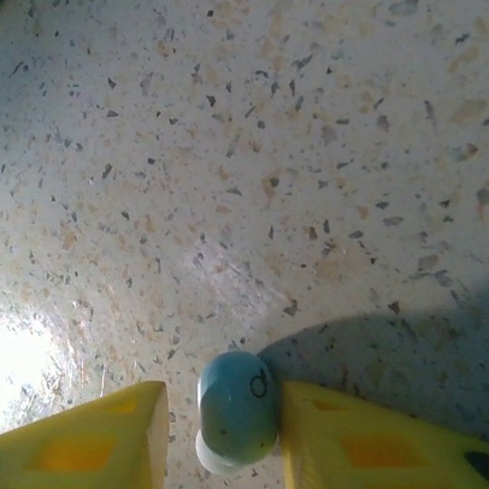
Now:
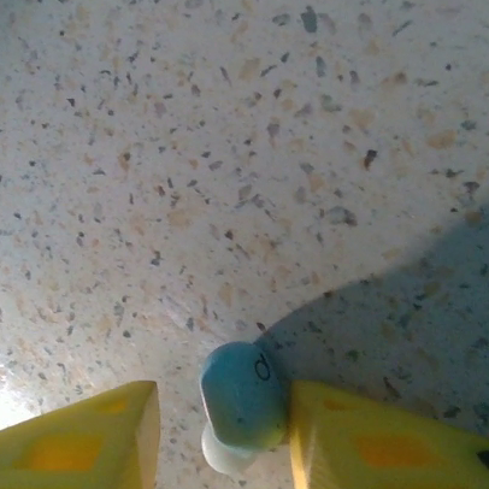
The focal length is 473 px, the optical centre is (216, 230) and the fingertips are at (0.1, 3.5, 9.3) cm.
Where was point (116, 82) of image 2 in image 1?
[274, 89]
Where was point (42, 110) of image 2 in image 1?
[172, 102]
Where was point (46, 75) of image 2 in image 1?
[182, 61]
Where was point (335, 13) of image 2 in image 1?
out of view
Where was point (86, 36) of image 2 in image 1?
[242, 24]
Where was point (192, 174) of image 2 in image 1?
[358, 223]
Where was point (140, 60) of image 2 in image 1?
[311, 68]
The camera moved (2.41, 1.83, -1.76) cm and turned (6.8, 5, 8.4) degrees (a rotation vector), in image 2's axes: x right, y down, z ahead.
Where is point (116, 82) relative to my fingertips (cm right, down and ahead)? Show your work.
Same point in image 1: (274, 89)
Lens distortion: small
With the camera's turn undone = (274, 89) rotated by (-6.8, -5, -8.4) degrees = (215, 145)
Shift in x = 215 − 116 = 99 px
Pixels from centre = 215 − 216 = -1 px
Depth = (focal length × move right − pixels from centre × move ahead) / shift = (473 × 2.41 − (-1) × (-1.76)) / 99 = (1139.93 − 1.76) / 99 = 1138.17 / 99 = 11.5 cm
Right of the camera = (x − centre x) × depth / focal length = (116 − 216) × 11.5 / 473 = -2.4 cm
Down from the camera = (y − centre y) × depth / focal length = (82 − 230) × 11.5 / 473 = -3.6 cm
Offset = (right, down, depth) − fingertips = (-2.4, -3.6, 11.5) − (0.1, 3.5, 9.3) = (-2.5, -7.1, 2.2) cm
Between the fingers? no
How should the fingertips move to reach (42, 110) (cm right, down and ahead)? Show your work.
Same point in image 1: (172, 102)
Lens distortion: small
With the camera's turn undone = (172, 102) rotated by (-6.8, -5, -8.4) degrees = (117, 170)
Shift in x = 117 − 42 = 75 px
Pixels from centre = 117 − 216 = -99 px
Depth = (focal length × move right − pixels from centre × move ahead) / shift = (473 × 2.41 − (-99) × (-1.76)) / 75 = (1139.93 − 174.24) / 75 = 965.69 / 75 = 12.9 cm
Right of the camera = (x − centre x) × depth / focal length = (42 − 216) × 12.9 / 473 = -4.7 cm
Down from the camera = (y − centre y) × depth / focal length = (110 − 230) × 12.9 / 473 = -3.3 cm
Offset = (right, down, depth) − fingertips = (-4.7, -3.3, 12.9) − (0.1, 3.5, 9.3) = (-4.8, -6.8, 3.6) cm
Between the fingers? no
